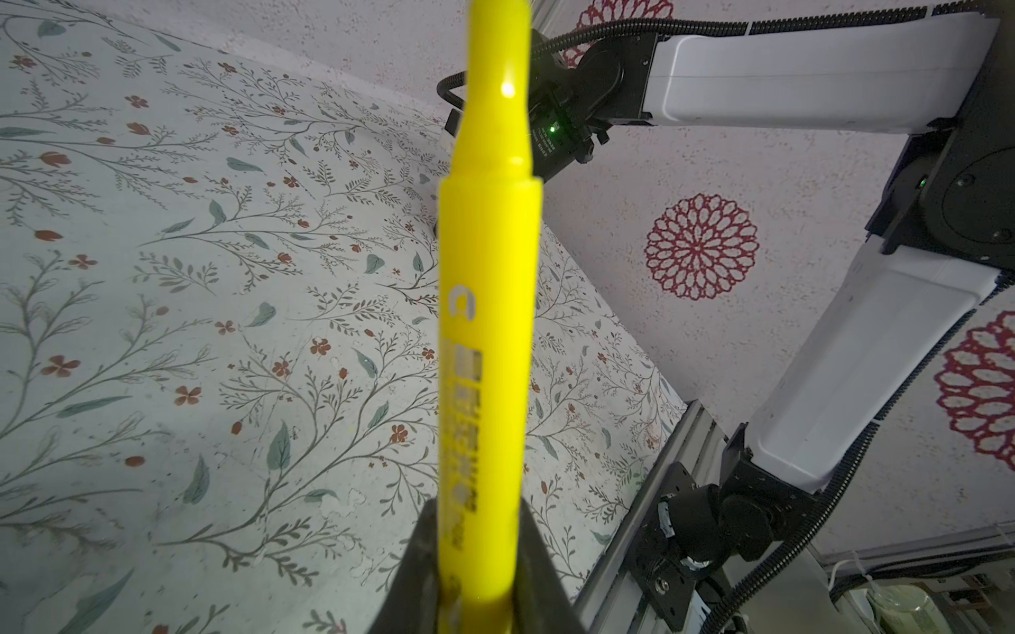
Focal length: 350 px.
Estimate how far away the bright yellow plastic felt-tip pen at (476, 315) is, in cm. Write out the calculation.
Physical span: about 1.4 cm
Edge pixels: (438, 314), (532, 318)
Span in pixels = sqrt((532 - 438)^2 + (318 - 314)^2) = 94 px
Distance = focal length * physical span / span in pixels = 350 * 1.4 / 94 = 5.2 cm
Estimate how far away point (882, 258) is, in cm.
24.6
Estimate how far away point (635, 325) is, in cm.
70.6
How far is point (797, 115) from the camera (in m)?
0.255
